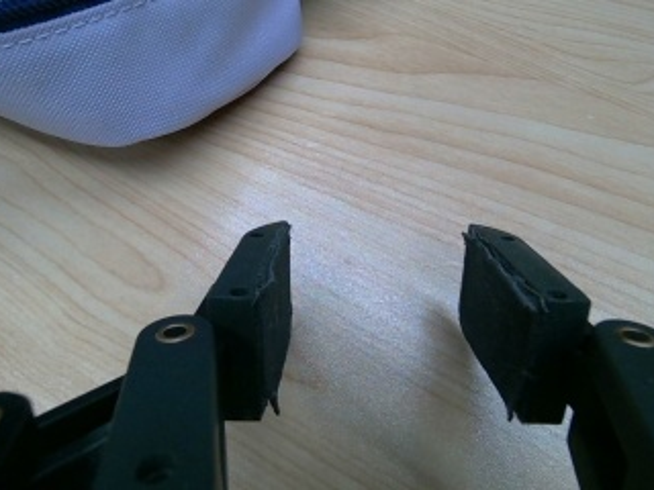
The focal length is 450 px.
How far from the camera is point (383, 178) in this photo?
13.7 cm

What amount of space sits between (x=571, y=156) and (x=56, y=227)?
6.24 inches

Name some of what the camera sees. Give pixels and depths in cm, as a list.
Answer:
- case (113, 70): 11.0 cm

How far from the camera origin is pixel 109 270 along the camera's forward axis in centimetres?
12.1

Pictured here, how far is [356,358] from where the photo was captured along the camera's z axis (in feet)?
0.35

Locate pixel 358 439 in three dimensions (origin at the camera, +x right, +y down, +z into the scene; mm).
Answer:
(7, 43, 98)

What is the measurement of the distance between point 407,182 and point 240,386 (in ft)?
0.28

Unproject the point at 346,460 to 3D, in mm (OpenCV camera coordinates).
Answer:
(4, 47, 96)

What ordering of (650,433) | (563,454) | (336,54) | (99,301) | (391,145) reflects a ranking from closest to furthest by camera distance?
(650,433)
(563,454)
(99,301)
(391,145)
(336,54)

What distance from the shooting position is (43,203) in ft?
0.44

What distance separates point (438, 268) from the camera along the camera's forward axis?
4.72 inches

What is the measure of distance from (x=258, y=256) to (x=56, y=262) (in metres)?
0.07

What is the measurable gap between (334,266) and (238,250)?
0.137 feet

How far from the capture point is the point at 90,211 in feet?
0.43

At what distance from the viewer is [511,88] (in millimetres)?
158

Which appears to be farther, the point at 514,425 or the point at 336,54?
the point at 336,54

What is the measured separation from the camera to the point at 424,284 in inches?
4.63

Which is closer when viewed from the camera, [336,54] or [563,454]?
[563,454]
